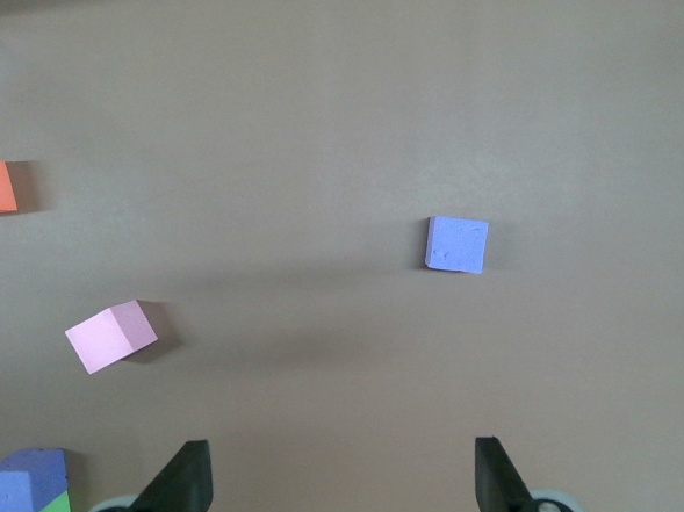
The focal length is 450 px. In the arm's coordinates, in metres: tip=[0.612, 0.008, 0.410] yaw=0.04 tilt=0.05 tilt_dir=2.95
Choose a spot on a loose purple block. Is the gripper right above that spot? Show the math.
Loose purple block: at (455, 243)
Going straight down, the gripper lands at: (377, 293)
Gap right in the image ≈ 0.090 m
Gap up in the image ≈ 0.063 m
Image right, in the arm's axes = (cos(yaw), sin(yaw)) = (cos(0.04), sin(0.04)) = (0.999, 0.040)
Image up, in the arm's axes = (-sin(yaw), cos(yaw)) = (-0.040, 0.999)
Move = gap right * image right + gap up * image up = 0.090 * (0.999, 0.040) + 0.063 * (-0.040, 0.999) = (0.087, 0.067) m
New position = tip + move = (0.612, 0.008) + (0.087, 0.067) = (0.699, 0.075) m
Distance to move = sqrt(0.087^2 + 0.067^2) = 0.110 m
Lined up (within 0.02 m)? 0.110 >= 0.02, so no
